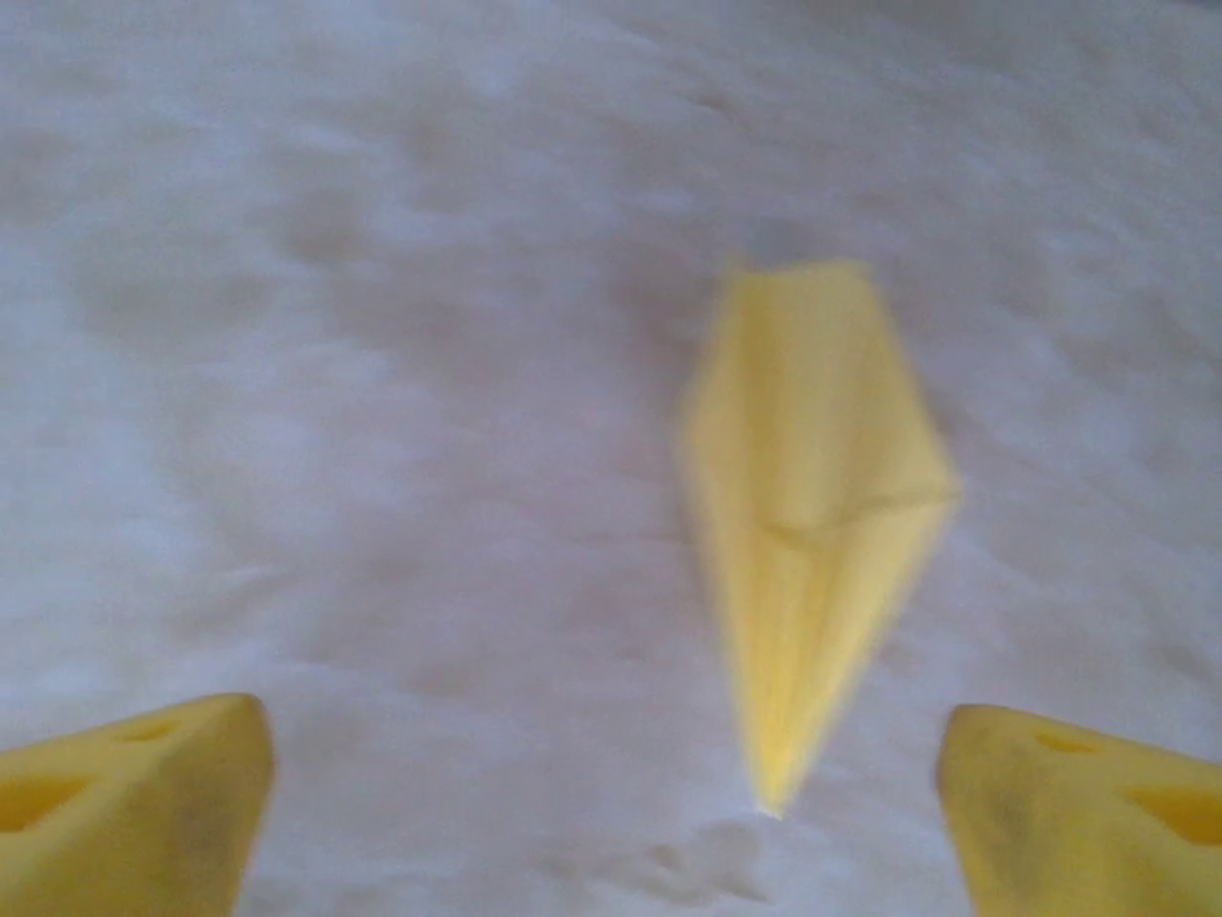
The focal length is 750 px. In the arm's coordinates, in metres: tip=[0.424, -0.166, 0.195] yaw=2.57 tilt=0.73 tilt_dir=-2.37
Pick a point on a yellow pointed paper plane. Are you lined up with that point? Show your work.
Yellow pointed paper plane: at (821, 476)
Where the gripper would land, going straight down: (502, 685)
Gap right in the picture ~ 0.114 m
Gap up in the picture ~ 0.076 m
Picture right, in the arm's axes = (cos(yaw), sin(yaw)) = (cos(2.57), sin(2.57)) = (-0.841, 0.541)
Picture up, in the arm's axes = (-sin(yaw), cos(yaw)) = (-0.541, -0.841)
Move = gap right * picture right + gap up * picture up = 0.114 * (-0.841, 0.541) + 0.076 * (-0.541, -0.841) = (-0.137, -0.002) m
New position = tip + move = (0.424, -0.166) + (-0.137, -0.002) = (0.287, -0.168) m
Distance to move = sqrt((-0.137)**2 + (-0.002)**2) = 0.137 m
Lined up (within 0.02 m)? 0.137 >= 0.02, so no
